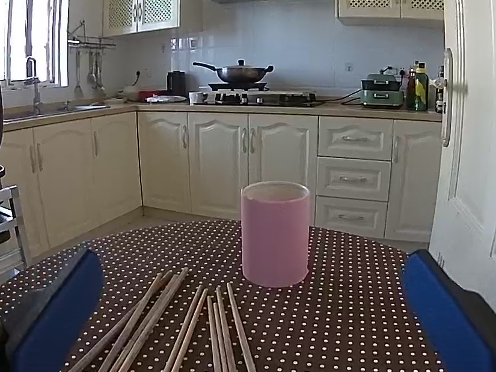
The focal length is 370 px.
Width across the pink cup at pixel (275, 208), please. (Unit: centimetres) 7.1 centimetres
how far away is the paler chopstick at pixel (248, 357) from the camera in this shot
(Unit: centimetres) 26.5 centimetres
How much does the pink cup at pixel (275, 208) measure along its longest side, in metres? 0.120 metres
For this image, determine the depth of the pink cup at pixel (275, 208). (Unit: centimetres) 36.7 centimetres
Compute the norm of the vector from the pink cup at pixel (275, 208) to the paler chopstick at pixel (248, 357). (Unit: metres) 0.151 metres
